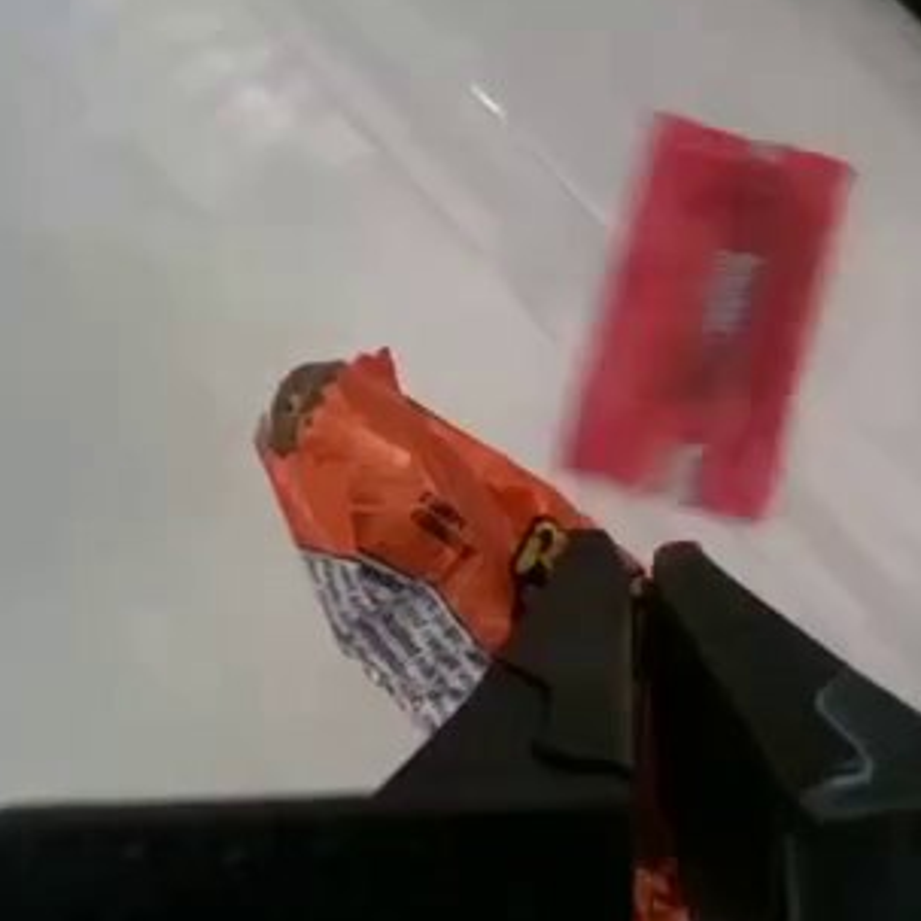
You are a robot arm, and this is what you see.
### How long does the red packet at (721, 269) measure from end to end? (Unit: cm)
10.6 cm.

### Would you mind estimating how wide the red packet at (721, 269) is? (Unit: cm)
5.9 cm.

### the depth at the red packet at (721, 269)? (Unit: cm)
28.3 cm.

